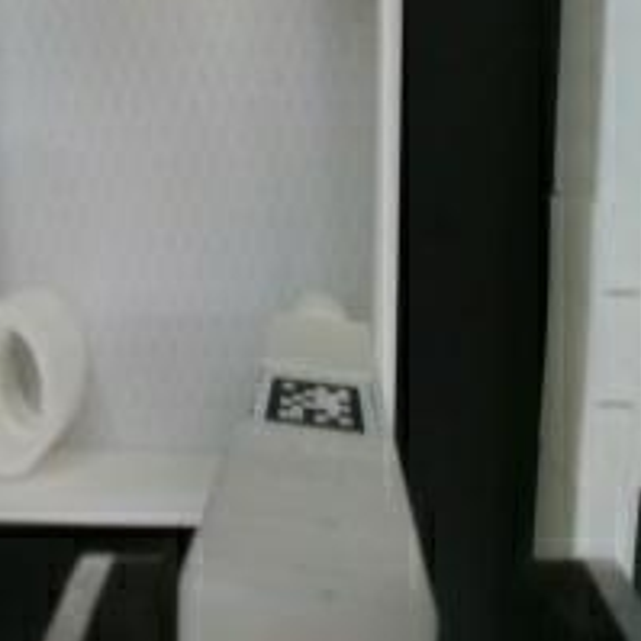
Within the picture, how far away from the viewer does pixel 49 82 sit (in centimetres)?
18.1

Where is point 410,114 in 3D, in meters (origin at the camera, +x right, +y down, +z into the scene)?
(0.032, -0.041, 0.183)

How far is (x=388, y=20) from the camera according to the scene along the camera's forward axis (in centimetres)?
15.2

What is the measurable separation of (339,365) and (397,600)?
74 millimetres

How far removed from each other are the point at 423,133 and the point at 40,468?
0.148 meters

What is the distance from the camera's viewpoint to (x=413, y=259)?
0.188m

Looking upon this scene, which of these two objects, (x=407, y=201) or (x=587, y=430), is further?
(x=407, y=201)

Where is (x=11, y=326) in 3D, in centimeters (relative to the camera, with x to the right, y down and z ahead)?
(-9.7, 0.1, 15.8)

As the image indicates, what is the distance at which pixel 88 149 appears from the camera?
18.3 centimetres

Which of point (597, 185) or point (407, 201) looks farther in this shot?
point (407, 201)

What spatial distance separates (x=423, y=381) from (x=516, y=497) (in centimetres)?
4.5

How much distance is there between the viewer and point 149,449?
194 mm

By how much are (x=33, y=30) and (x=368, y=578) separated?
17.3 cm

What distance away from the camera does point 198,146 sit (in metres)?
0.183

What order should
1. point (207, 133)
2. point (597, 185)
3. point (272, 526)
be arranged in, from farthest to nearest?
point (207, 133)
point (597, 185)
point (272, 526)

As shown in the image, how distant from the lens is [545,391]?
0.191 m

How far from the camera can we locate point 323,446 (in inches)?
3.86

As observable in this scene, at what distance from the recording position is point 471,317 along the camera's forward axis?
0.191 m

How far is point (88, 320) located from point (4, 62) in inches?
2.30

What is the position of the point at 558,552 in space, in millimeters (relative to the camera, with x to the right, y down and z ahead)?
(83, 46, 180)

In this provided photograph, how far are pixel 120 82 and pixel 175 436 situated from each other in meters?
0.075

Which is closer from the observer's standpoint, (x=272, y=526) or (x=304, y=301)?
(x=272, y=526)

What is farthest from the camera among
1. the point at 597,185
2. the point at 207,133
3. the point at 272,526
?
the point at 207,133
